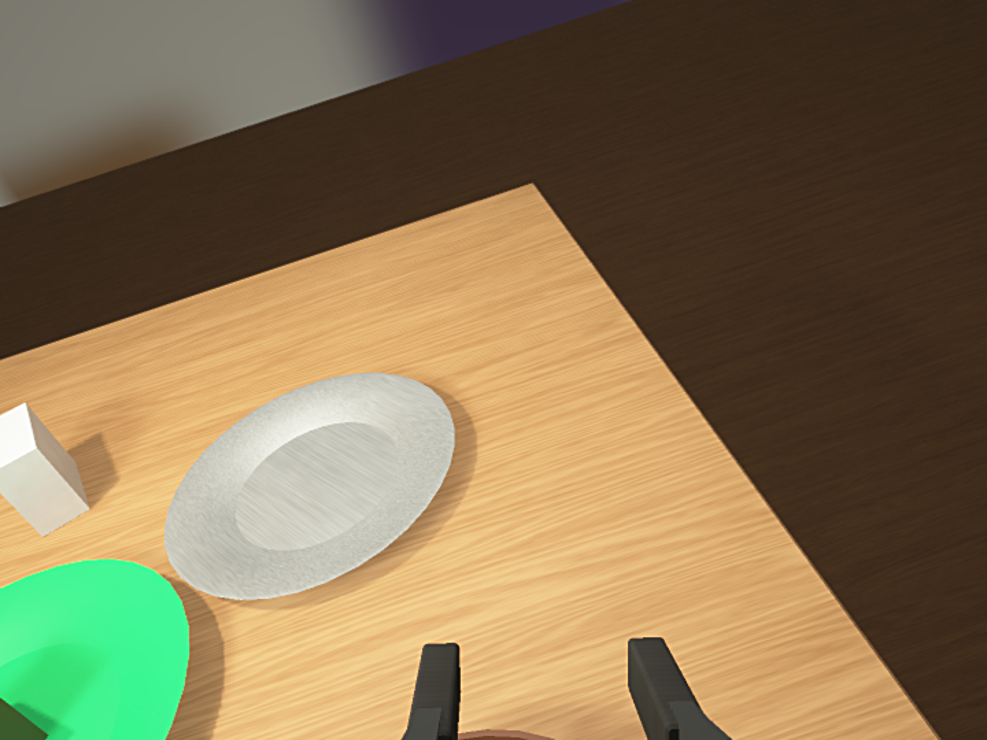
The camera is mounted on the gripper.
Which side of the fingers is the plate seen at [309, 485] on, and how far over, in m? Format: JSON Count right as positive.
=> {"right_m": -0.15}
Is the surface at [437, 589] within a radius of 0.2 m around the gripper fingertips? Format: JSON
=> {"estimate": false}
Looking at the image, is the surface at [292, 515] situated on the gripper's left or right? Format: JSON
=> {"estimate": "left"}
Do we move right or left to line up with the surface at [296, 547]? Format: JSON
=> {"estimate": "left"}
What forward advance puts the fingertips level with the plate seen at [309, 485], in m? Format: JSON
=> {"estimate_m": 0.40}
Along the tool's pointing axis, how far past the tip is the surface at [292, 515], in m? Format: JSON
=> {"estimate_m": 0.37}
